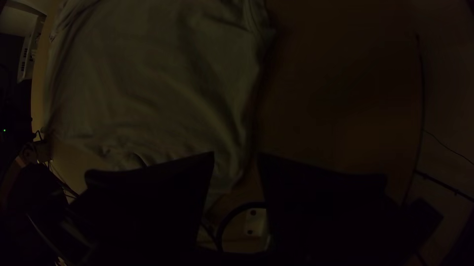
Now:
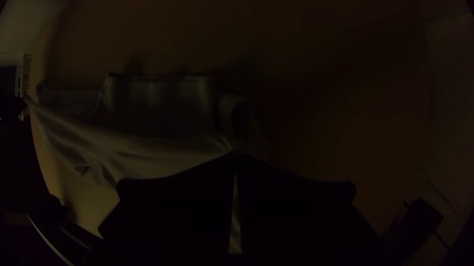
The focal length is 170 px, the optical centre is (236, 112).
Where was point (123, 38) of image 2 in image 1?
out of view
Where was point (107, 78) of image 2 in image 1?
out of view
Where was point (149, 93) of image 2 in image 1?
out of view
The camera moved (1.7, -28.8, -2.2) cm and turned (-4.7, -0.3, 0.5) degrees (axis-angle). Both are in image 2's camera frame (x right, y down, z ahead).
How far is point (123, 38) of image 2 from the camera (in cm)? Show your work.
In image 1: out of view, so can't triangulate
Depth by eye: about 18.0 cm
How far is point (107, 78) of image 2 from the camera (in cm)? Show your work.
In image 1: out of view, so can't triangulate
Depth by eye: about 14.8 cm
